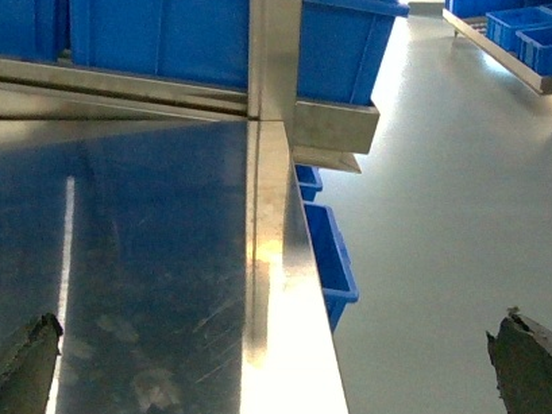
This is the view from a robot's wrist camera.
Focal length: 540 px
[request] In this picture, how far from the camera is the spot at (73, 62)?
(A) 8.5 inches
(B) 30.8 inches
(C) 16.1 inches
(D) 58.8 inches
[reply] B
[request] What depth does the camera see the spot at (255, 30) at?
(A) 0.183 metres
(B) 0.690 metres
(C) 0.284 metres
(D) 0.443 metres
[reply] B
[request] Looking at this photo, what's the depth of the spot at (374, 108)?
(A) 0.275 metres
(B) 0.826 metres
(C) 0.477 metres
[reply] B
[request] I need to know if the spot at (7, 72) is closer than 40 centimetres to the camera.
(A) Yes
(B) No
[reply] B
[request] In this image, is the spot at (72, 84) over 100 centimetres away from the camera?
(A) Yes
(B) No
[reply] B
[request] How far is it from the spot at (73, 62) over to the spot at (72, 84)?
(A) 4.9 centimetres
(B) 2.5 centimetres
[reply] A
